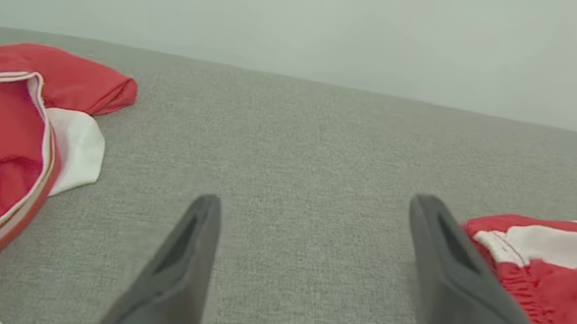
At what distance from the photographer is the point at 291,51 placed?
0.61 m

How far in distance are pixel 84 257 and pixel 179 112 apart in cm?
14.2

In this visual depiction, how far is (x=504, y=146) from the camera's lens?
409mm

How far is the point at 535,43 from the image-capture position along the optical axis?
609 mm

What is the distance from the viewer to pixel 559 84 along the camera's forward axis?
2.106ft

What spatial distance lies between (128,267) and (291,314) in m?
0.08

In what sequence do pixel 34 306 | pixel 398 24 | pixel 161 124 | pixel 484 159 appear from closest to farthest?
pixel 34 306, pixel 161 124, pixel 484 159, pixel 398 24

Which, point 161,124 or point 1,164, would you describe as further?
point 161,124

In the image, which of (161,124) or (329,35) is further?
(329,35)

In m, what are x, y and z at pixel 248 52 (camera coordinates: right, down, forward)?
(-0.051, -0.139, 0.606)

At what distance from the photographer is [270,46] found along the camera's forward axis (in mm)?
603

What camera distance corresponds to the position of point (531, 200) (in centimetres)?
34.0

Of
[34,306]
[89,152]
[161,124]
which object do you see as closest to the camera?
[34,306]

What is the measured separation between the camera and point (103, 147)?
29.2 cm

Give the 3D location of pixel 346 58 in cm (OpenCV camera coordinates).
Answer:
(7.4, -13.3, 61.3)

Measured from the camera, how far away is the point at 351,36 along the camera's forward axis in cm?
59.8

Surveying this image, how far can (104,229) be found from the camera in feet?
0.80

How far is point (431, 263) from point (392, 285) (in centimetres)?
17.2

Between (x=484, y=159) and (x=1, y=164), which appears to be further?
(x=484, y=159)

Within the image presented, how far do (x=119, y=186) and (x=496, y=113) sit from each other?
0.56 metres

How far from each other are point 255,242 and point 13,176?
12.8cm

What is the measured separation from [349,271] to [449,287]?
17.8 cm

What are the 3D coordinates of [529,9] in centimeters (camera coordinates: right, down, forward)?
(30.0, -19.1, 58.3)
